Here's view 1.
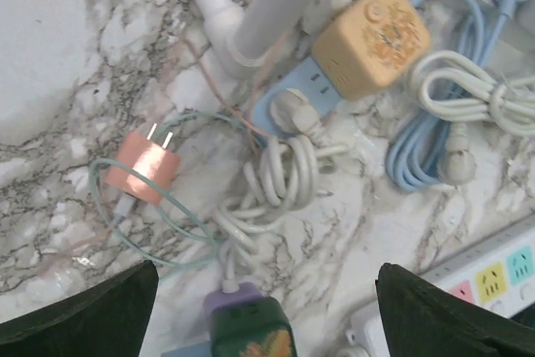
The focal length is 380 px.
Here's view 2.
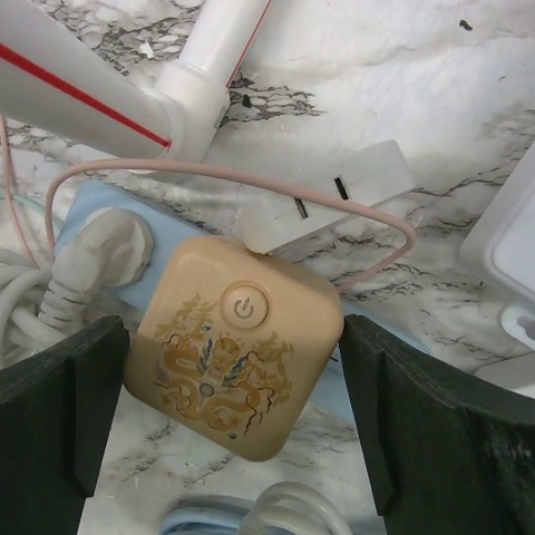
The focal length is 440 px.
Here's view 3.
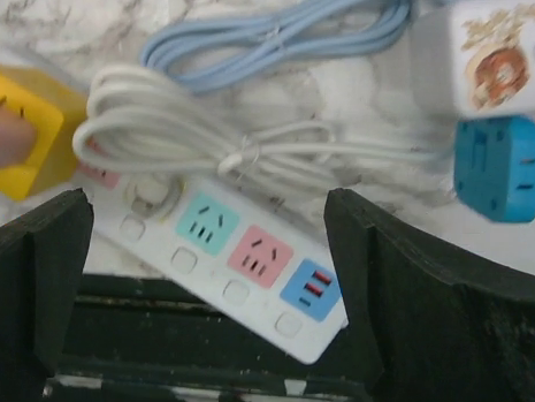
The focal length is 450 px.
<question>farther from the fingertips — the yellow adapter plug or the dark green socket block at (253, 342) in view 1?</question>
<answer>The yellow adapter plug</answer>
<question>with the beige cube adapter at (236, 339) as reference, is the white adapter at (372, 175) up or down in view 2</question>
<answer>Up</answer>
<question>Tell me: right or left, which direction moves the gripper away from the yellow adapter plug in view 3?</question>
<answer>Right</answer>
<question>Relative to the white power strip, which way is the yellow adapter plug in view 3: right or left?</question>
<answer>Left</answer>
